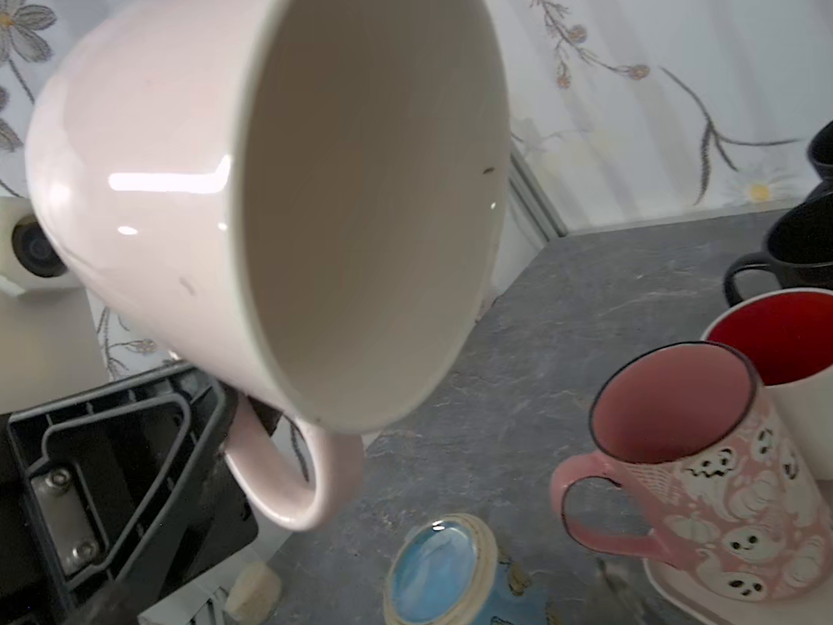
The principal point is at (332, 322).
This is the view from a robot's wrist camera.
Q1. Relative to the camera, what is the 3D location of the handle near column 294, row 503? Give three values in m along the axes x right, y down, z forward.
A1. (-0.015, 0.041, 0.120)

